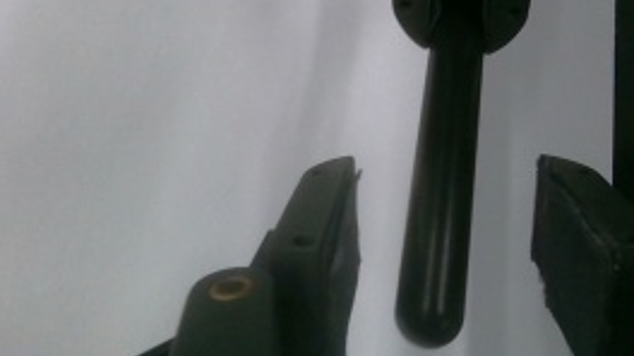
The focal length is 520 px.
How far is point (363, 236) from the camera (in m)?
0.17
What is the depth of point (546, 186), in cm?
9.4
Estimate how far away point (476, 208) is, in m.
0.18
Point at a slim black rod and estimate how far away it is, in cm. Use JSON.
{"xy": [435, 241], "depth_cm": 8.9}
